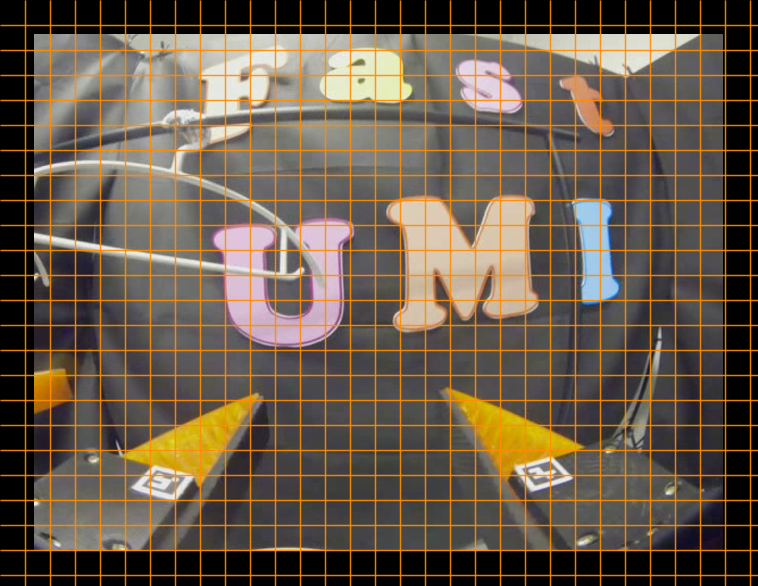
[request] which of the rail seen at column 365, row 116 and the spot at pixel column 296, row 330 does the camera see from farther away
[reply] spot at pixel column 296, row 330
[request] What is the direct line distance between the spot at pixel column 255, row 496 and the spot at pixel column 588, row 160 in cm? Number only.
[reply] 131.6
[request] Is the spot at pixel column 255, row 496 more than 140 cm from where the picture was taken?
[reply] no
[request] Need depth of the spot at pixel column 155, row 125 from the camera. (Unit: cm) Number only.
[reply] 25.3
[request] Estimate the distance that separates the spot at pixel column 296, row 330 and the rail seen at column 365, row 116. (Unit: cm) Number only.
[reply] 47.7
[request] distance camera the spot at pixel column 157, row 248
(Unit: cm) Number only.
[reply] 58.2
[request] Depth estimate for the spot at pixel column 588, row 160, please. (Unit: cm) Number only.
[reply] 72.6
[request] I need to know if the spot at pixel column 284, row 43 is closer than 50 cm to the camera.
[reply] no
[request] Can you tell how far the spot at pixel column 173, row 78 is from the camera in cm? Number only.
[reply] 62.4
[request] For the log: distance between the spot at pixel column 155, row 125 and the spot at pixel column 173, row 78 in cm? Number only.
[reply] 71.6
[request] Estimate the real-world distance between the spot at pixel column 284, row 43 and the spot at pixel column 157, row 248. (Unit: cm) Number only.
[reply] 77.0
